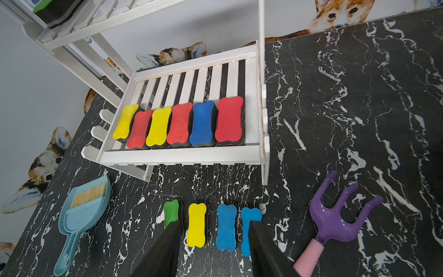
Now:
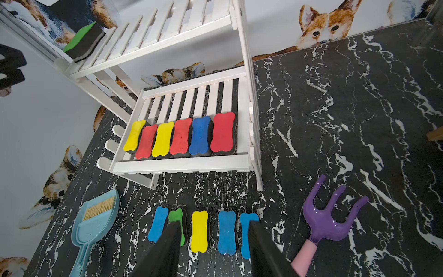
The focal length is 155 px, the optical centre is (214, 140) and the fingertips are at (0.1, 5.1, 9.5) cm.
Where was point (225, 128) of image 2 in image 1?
[232, 115]
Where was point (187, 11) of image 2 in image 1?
out of view
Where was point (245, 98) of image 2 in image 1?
[254, 81]
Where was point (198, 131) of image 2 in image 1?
[200, 118]
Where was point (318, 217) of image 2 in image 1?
[325, 215]
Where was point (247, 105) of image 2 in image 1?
[257, 88]
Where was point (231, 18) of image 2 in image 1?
out of view
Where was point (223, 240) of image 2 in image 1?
[222, 235]
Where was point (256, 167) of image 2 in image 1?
[265, 159]
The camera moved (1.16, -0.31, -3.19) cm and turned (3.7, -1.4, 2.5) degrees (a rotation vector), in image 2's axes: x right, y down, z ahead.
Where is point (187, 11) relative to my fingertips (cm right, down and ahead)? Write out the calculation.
In image 1: out of view, so can't triangulate
Estimated depth ≈ 22.3 cm
Right of the camera ≈ -3.9 cm
Down from the camera ≈ -17.2 cm
Offset = (right, down, depth) − fingertips = (-3.9, -17.2, 22.3) − (0.1, 5.1, 9.5) = (-4.0, -22.3, 12.8) cm
If I closed now, would that point be between the fingertips? no
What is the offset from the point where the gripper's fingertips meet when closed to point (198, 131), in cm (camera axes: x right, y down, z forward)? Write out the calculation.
In image 1: (200, 118)
Lens distortion: small
Corrected for the turn = (200, 118) rotated by (-3.7, 1.4, -2.5) degrees = (203, 129)
Disparity in x = 203 − 198 = 5 px, too small to triangulate
Estimated depth ≈ 27.2 cm
Right of the camera ≈ -2.9 cm
Down from the camera ≈ -1.4 cm
Offset = (right, down, depth) − fingertips = (-2.9, -1.4, 27.2) − (0.1, 5.1, 9.5) = (-3.0, -6.5, 17.7) cm
If I closed now, would that point be between the fingertips? no
